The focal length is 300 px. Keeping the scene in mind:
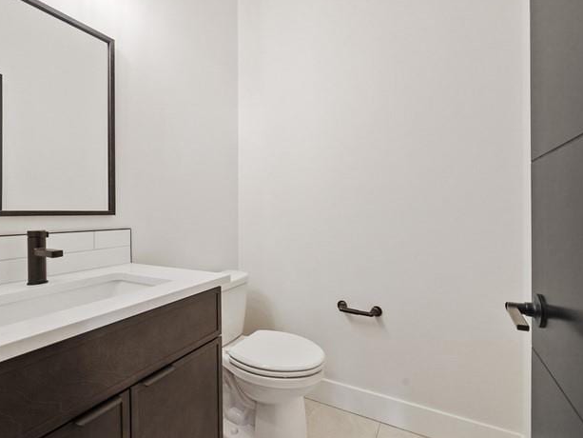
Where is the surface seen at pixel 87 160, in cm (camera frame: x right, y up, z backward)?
(-78, 22, -113)

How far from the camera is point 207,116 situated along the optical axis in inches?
67.0

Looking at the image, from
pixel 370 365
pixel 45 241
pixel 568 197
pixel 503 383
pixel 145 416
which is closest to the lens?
pixel 568 197

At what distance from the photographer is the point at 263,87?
73.3 inches

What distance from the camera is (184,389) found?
2.74 feet

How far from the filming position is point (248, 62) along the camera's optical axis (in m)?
1.92

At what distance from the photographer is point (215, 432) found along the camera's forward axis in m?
0.97

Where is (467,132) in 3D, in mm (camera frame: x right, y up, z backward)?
(803, 393, -1363)

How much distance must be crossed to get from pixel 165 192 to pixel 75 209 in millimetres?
399

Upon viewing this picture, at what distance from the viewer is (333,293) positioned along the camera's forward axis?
1.68 m

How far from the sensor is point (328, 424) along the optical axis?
154 cm

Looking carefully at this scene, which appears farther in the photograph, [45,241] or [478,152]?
[478,152]

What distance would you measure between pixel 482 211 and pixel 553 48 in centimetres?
92

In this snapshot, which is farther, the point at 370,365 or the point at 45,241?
the point at 370,365

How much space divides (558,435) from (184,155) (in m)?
1.61

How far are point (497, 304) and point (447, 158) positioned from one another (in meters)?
0.69

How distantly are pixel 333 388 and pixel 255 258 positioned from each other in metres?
0.87

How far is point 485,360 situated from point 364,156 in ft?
3.64

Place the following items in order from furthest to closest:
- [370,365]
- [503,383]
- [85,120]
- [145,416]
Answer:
[370,365] → [503,383] → [85,120] → [145,416]

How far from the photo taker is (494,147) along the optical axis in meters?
1.32

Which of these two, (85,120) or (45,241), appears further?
(85,120)

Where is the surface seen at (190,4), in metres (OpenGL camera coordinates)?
(-0.54, 1.14, -1.58)

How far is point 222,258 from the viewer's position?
181cm
